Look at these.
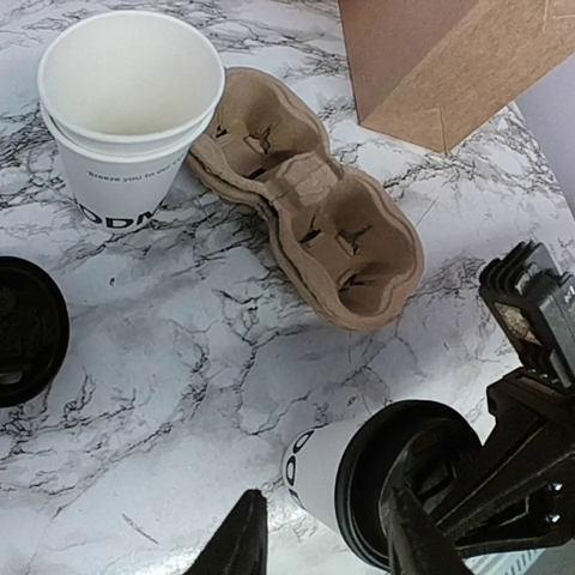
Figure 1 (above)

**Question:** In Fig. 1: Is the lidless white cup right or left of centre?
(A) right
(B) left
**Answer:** B

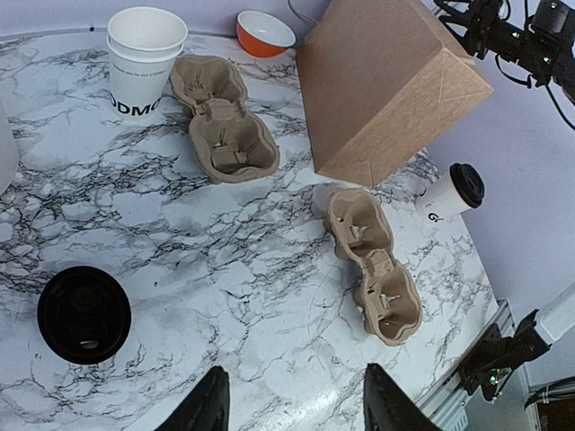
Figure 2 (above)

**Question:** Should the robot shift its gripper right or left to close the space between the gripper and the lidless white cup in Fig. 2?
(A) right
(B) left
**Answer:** B

